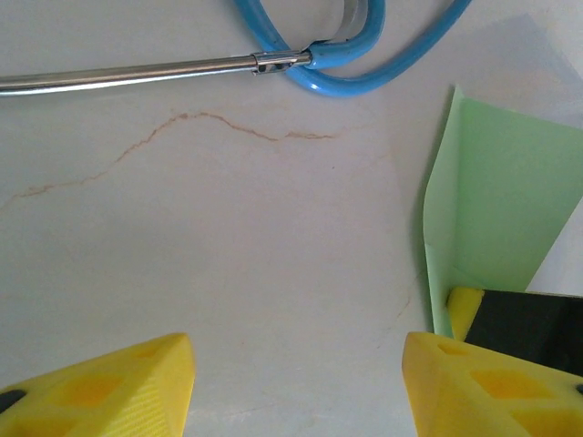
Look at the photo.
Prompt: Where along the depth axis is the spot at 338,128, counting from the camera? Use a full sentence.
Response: The distance between the lens and the spot at 338,128 is 16.3 centimetres.

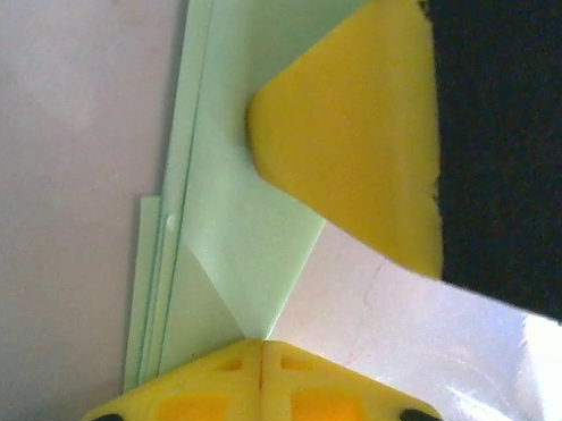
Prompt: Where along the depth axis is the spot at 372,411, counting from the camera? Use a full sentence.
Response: The distance between the lens and the spot at 372,411 is 6.5 centimetres.

